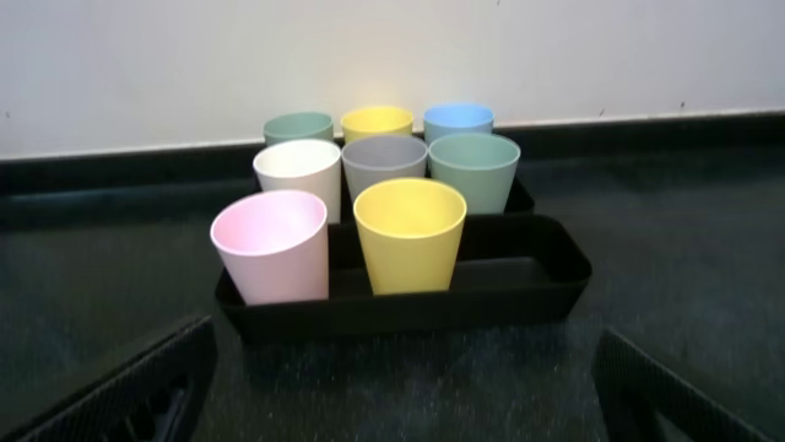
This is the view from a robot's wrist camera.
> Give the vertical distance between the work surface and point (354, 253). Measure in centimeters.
2.0
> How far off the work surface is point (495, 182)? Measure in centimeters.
7.2
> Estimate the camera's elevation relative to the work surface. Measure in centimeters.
22.6
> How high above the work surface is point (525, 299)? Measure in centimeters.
3.5
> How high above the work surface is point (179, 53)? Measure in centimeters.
16.0
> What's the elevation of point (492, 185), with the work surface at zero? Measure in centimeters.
6.9
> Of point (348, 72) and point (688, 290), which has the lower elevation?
point (688, 290)
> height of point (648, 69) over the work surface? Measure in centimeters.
10.9
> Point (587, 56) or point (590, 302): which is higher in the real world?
point (587, 56)
